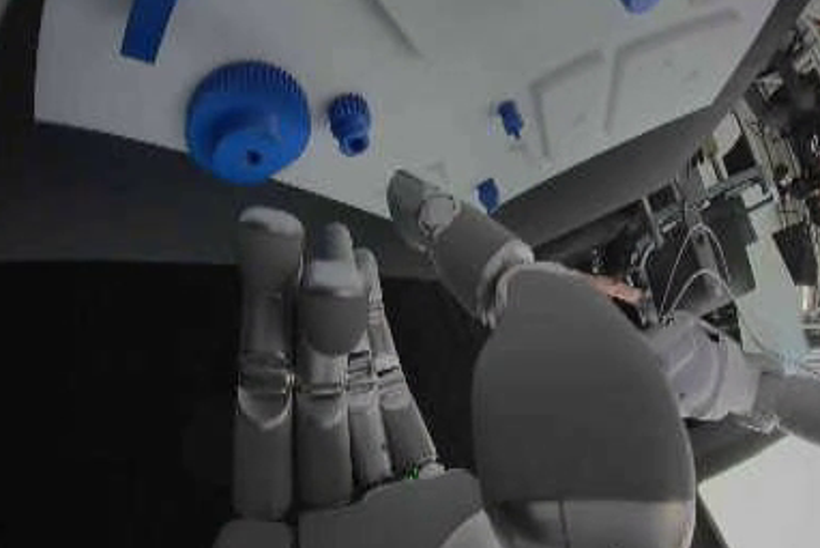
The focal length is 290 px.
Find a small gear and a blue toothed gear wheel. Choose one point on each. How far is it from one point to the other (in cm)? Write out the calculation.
Small gear: at (348, 119), depth ≈ 12.5 cm
Blue toothed gear wheel: at (247, 119), depth ≈ 9.3 cm
Gap in the image plane ≈ 3.6 cm
Depth gap = 12.5 - 9.3 = 3.2 cm
Distance = sqrt(gap in the image plane^2 + depth gap^2) = sqrt(3.6^2 + 3.2^2) = 4.8 cm
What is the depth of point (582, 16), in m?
0.12
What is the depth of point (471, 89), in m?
0.15
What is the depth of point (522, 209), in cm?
42.5
